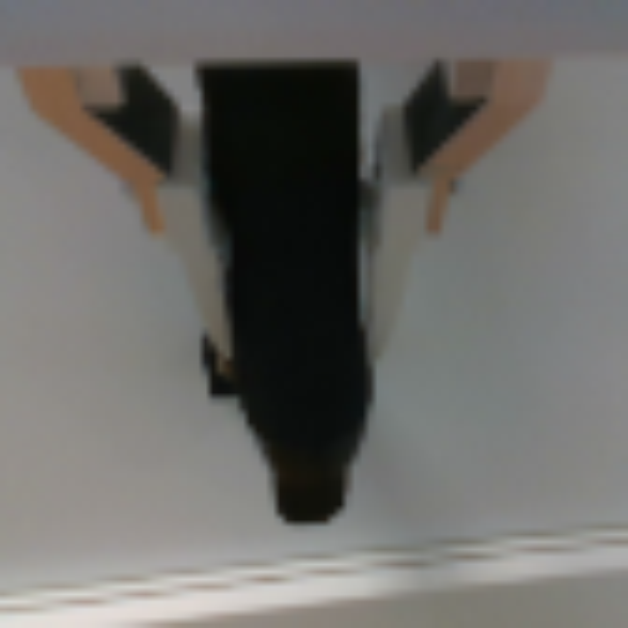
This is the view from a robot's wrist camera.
Which one is closer to the lens, the spot at pixel (474, 579) or the spot at pixel (370, 123), in this image? Reply in plain English.
The spot at pixel (370, 123) is closer to the camera.
Which one is closer to the lens, the spot at pixel (392, 512) or the spot at pixel (527, 198), in this image? Reply in plain English.
The spot at pixel (527, 198) is closer to the camera.
Which one is closer to the lens, the spot at pixel (33, 183) or the spot at pixel (444, 325), in this image? Reply in plain English.
The spot at pixel (33, 183) is closer to the camera.
Depth of the spot at pixel (26, 504) from the viewer, in meters? Reply in plain English.
0.414m.
Could you work out the distance between the spot at pixel (26, 504) and the spot at pixel (370, 123), in meters? Reply in plain English.
It's about 0.263m.
